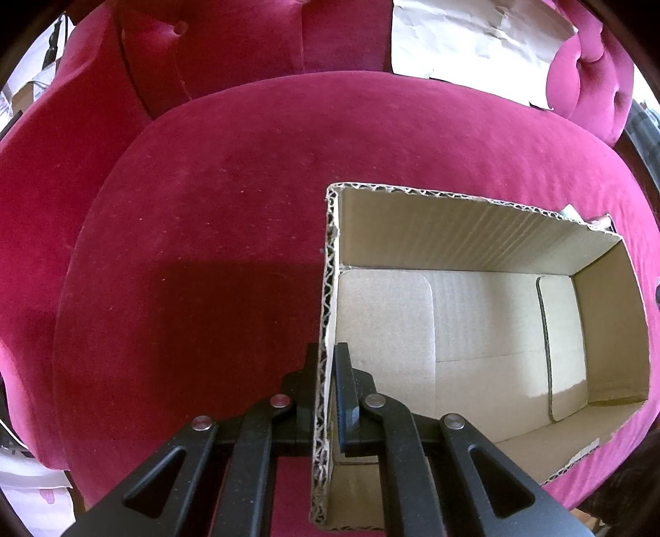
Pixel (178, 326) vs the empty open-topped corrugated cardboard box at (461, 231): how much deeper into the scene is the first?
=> around 3.2 centimeters
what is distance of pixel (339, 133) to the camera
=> around 19.5 centimeters
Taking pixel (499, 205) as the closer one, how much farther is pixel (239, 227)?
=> around 7.5 centimeters
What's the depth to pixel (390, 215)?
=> around 10.3 centimeters
